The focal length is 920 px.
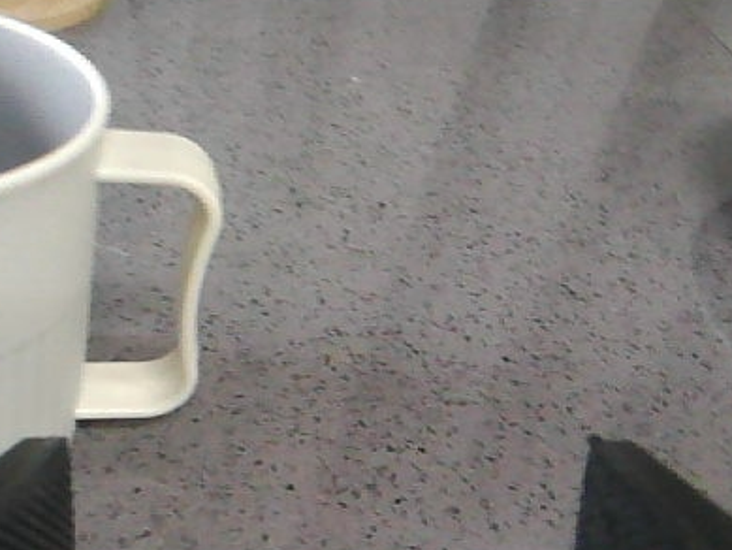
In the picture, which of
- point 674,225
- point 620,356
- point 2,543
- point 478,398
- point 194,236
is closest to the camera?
point 2,543

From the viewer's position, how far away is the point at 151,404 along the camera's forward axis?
0.235m

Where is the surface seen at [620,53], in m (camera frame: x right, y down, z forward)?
(0.140, -0.122, 0.524)

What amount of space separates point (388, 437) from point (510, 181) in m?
0.162

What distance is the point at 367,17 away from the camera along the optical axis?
1.638ft

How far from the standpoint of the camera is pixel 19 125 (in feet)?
0.704

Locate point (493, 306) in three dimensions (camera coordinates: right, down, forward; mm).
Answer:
(44, 11, 319)

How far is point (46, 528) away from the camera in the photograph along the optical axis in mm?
96

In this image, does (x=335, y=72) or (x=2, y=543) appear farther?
(x=335, y=72)

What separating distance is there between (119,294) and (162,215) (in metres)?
0.047

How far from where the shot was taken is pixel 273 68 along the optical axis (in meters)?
0.430

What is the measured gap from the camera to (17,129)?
21.5 centimetres

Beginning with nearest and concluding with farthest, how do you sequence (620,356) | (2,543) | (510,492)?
(2,543), (510,492), (620,356)

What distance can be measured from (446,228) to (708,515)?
0.871 feet

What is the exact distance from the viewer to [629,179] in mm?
408

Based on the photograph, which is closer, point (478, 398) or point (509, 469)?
point (509, 469)

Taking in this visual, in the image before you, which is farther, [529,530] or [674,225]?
[674,225]

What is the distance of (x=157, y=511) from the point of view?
0.226 meters

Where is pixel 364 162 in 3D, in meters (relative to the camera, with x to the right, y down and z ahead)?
(-0.001, -0.046, 0.379)

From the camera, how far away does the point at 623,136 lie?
440mm

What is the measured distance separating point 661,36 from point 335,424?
0.390 m

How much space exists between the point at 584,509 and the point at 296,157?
0.282 m

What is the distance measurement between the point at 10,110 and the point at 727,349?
24.3 centimetres
